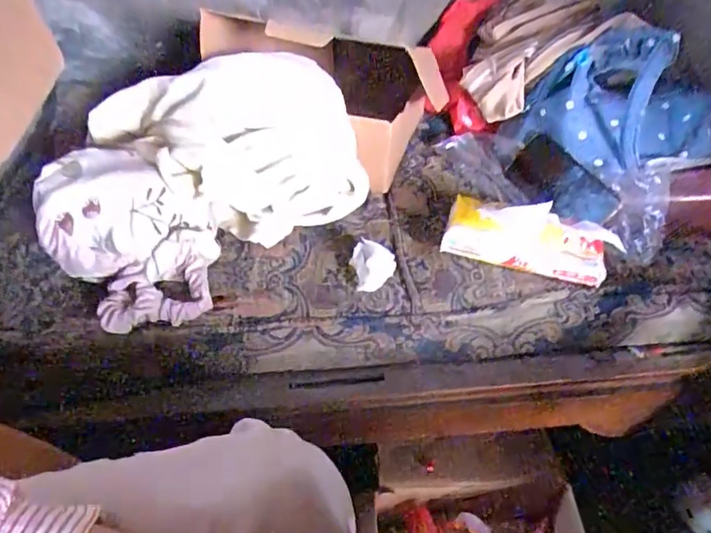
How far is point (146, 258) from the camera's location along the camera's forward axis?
50.1cm

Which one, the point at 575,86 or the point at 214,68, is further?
the point at 575,86

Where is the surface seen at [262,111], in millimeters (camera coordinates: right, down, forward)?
(-103, -172, 587)

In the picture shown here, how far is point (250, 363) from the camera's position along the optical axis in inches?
21.21

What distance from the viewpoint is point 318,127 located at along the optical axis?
581 mm

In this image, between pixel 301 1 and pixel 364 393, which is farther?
pixel 301 1

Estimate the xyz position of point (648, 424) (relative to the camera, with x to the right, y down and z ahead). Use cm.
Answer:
(33.7, 18.2, 60.1)

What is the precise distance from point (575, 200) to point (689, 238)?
141mm

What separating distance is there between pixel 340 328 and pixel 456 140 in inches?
14.97

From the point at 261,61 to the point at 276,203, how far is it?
0.593ft

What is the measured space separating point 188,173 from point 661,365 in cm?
54.6

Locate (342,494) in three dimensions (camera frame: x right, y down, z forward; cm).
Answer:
(-0.9, 15.5, 36.0)

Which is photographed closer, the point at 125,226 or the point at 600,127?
the point at 125,226

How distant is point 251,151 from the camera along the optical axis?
55.5 cm

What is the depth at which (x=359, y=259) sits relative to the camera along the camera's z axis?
587 millimetres

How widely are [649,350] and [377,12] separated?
70.7cm

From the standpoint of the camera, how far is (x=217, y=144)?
0.560m

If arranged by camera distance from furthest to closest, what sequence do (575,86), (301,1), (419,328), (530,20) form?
(301,1) > (530,20) > (575,86) > (419,328)

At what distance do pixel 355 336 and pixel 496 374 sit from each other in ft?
0.532

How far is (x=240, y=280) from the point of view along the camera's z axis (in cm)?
56.8

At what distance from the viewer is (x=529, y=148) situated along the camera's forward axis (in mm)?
756

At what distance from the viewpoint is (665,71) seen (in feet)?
2.211

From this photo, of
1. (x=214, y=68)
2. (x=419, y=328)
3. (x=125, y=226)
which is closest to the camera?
(x=125, y=226)
